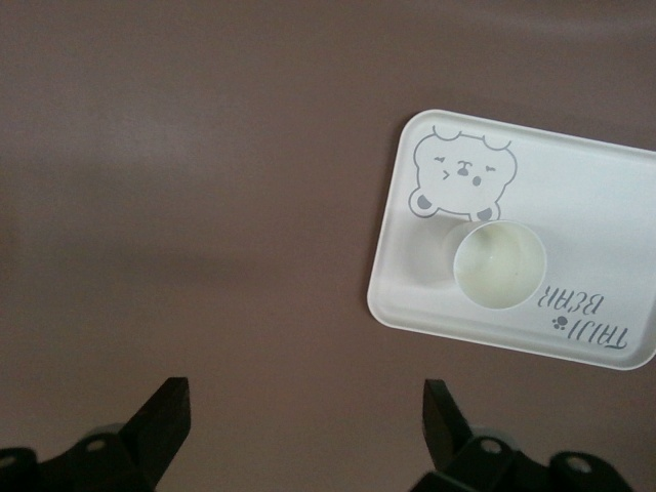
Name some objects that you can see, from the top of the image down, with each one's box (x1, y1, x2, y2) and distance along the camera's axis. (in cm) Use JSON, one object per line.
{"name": "white tray", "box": [368, 111, 656, 370], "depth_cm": 39.5}
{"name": "white cup", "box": [444, 220, 546, 310], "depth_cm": 40.8}

